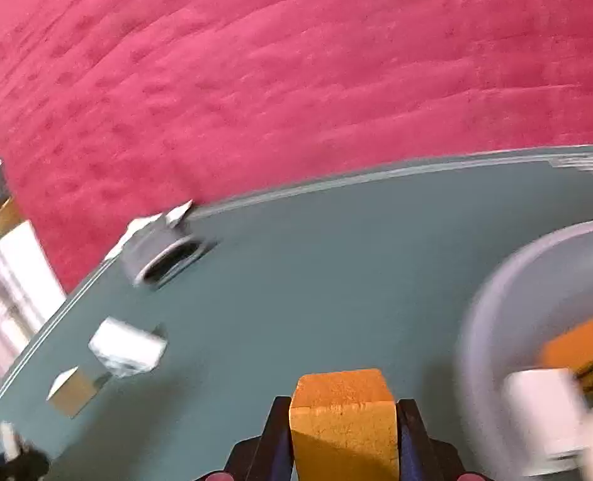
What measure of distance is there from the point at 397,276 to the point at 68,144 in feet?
2.291

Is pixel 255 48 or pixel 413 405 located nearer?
pixel 413 405

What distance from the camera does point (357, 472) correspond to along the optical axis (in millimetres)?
92

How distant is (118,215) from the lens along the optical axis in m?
0.699

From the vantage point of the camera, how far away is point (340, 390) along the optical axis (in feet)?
0.352

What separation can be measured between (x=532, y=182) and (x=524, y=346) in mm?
232

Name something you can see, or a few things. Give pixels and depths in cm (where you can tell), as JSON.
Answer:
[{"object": "orange block", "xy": [345, 451], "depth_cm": 9.3}, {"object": "clear plastic bowl", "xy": [499, 285]}]

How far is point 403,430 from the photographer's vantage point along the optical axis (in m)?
0.091

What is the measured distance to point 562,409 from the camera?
4.62 inches

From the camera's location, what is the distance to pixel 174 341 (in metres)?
0.310

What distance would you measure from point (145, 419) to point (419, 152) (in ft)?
1.411

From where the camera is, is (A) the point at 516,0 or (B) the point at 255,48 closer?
(A) the point at 516,0

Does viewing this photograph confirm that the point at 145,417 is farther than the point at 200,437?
Yes

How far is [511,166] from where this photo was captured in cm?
37.9

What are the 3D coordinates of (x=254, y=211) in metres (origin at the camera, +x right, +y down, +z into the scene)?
(-0.055, -0.038, 0.504)

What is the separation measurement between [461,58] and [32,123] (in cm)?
81.1

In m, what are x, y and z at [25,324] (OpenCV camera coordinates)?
(-1.496, 0.371, 1.712)

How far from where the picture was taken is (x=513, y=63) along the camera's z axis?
381mm
